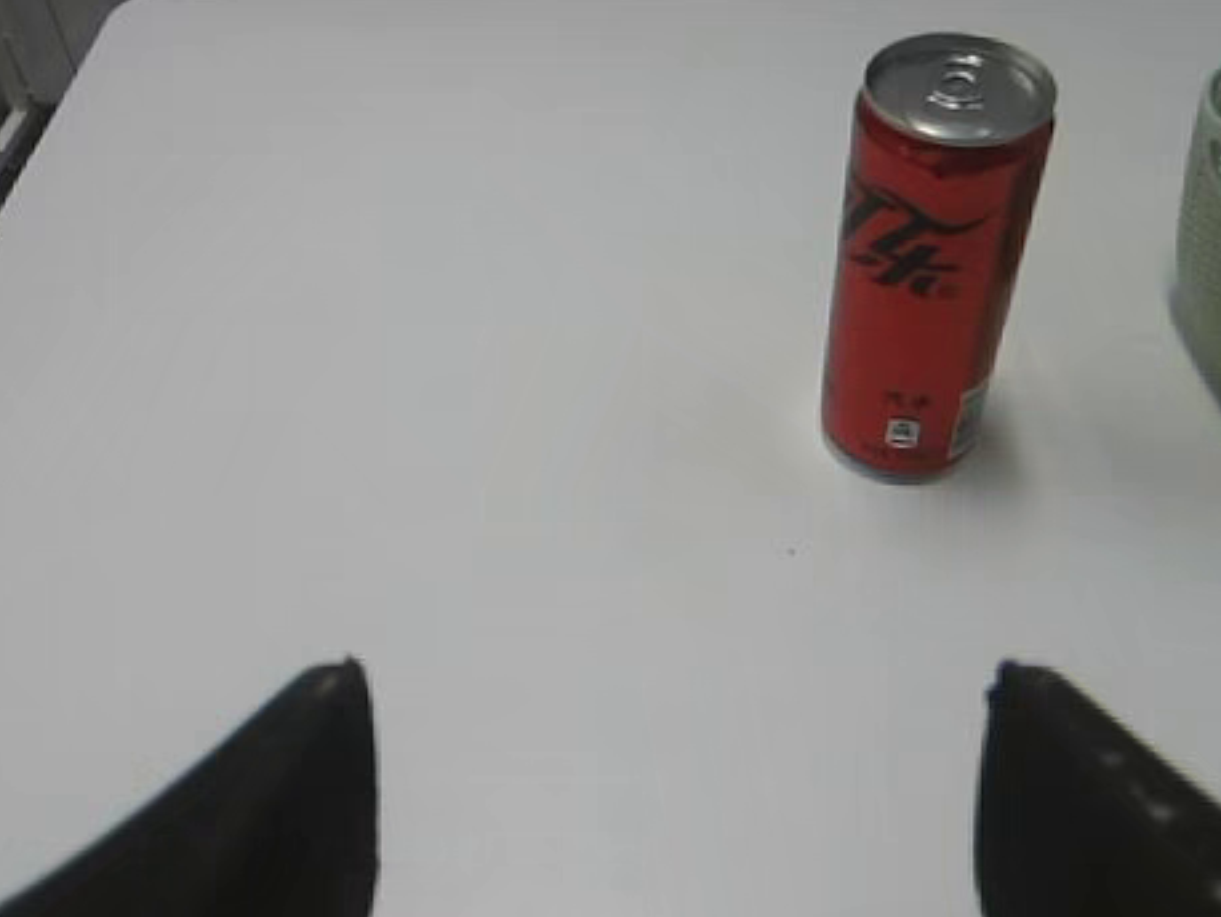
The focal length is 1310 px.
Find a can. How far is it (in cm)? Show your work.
Location: (953, 107)
Edge pixels: (841, 244), (1016, 269)
Apparent span = sqrt((1016 - 841)**2 + (269 - 244)**2) = 177 px
Real span ~ 5.1 cm
Depth = focal length * real span / apparent span = 1310 * 5.1 / 177 = 37.7 cm
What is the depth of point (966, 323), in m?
0.392
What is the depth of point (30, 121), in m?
1.777
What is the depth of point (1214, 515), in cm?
44.1
